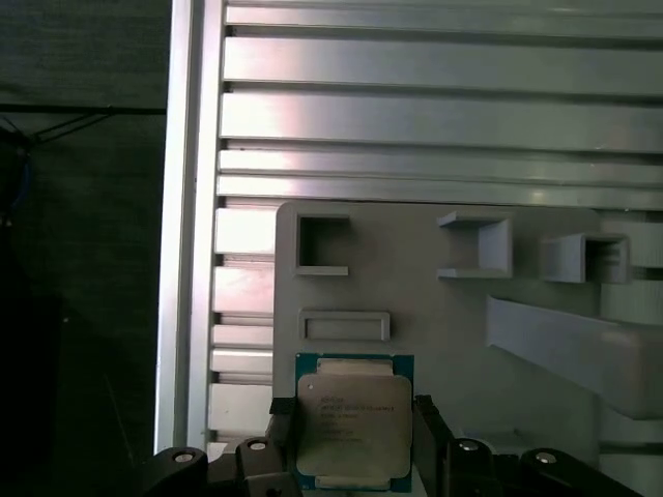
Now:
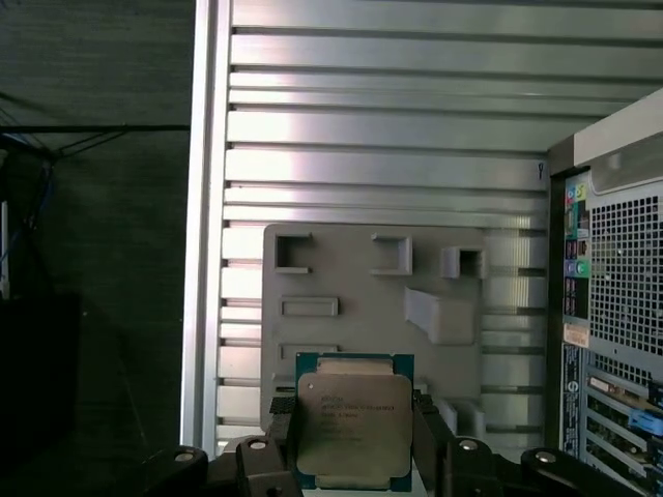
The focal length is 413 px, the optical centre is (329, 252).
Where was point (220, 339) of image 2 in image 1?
[212, 372]
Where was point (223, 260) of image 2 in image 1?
[216, 256]
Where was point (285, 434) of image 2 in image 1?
on the gripper
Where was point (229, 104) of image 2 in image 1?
[226, 28]
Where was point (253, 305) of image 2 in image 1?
[261, 323]
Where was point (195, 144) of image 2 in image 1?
[176, 86]
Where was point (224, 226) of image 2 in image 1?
[218, 206]
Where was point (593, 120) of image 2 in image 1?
out of view
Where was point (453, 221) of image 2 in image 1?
[555, 198]
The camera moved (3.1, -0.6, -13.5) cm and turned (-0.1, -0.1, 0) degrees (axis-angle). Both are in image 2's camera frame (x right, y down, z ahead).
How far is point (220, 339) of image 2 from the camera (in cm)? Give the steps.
Same point in image 1: (212, 372)
Lens distortion: small
With the camera's turn undone = (212, 372) rotated by (0.1, 0.1, 0) degrees = (213, 371)
Parallax in y = 371 − 339 = 32 px
Pixels from centre = 371 − 252 = 119 px
Depth = (focal length × move down − pixels from centre × move ahead) / parallax = (413 × (-0.6) − 119 × (-13.5)) / 32 = (-247.8 − (-1606.5)) / 32 = 1358.7 / 32 = 42.5 cm
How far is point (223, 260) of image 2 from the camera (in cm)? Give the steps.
Same point in image 1: (216, 256)
Lens distortion: small
With the camera's turn undone = (216, 256) rotated by (0.1, 0.1, 0) degrees = (217, 255)
Parallax in x = 217 − 223 = -6 px, too small to triangulate
Depth by eye ≈ 41.9 cm
